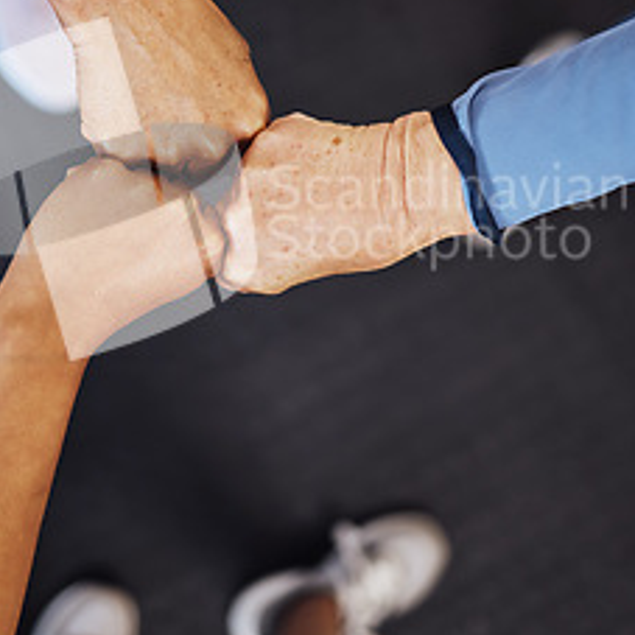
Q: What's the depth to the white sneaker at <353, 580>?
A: The depth is 144.2 centimetres.
